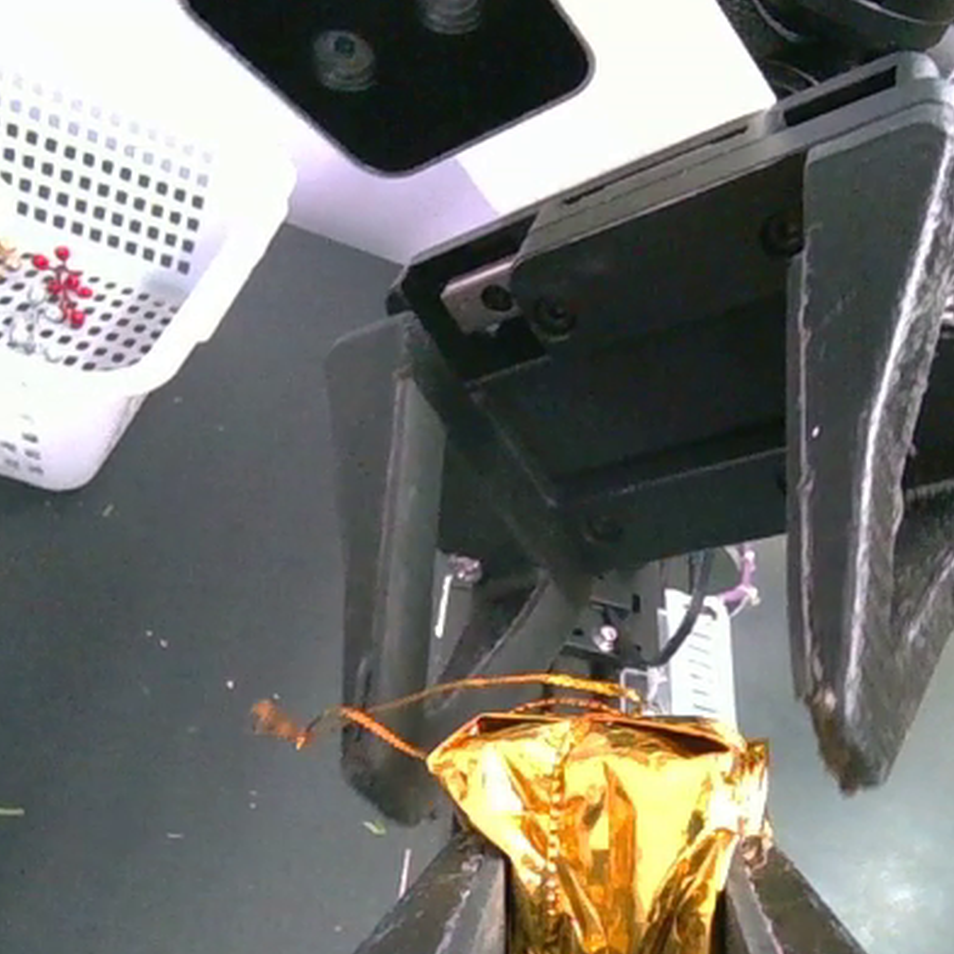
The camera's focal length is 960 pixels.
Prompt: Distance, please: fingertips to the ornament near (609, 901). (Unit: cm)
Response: 0.6

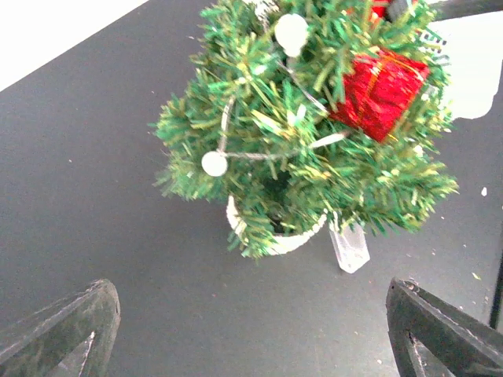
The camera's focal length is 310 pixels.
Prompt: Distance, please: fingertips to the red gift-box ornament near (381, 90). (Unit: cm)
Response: 11.5

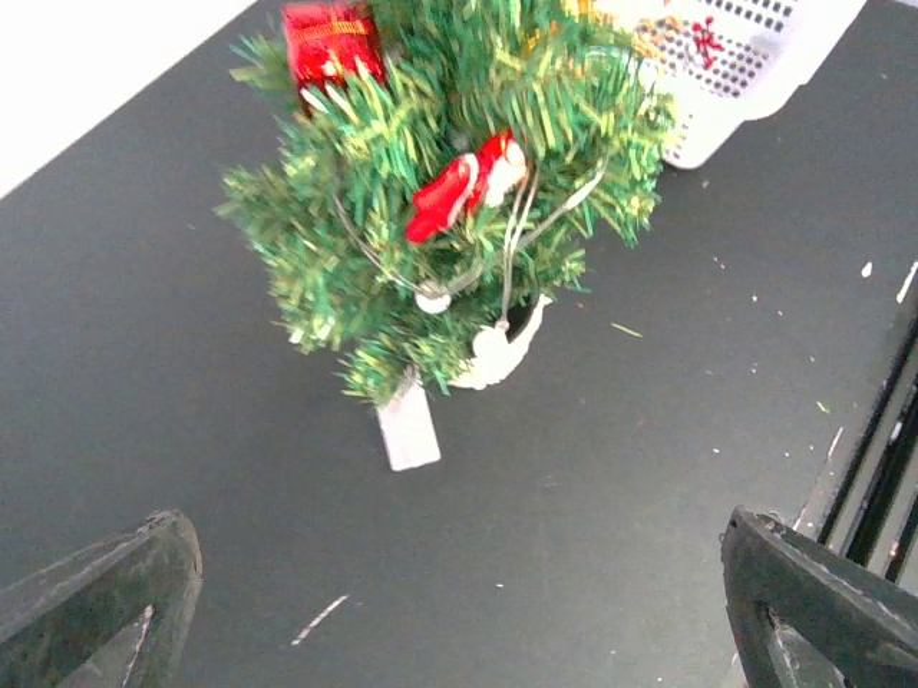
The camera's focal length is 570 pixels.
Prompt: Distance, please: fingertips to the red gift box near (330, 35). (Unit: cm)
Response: 19.2

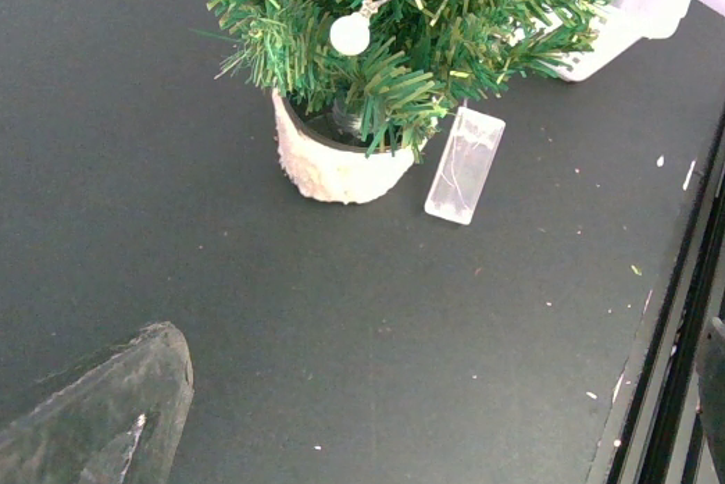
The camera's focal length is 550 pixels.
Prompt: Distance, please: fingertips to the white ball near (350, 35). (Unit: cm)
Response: 14.7

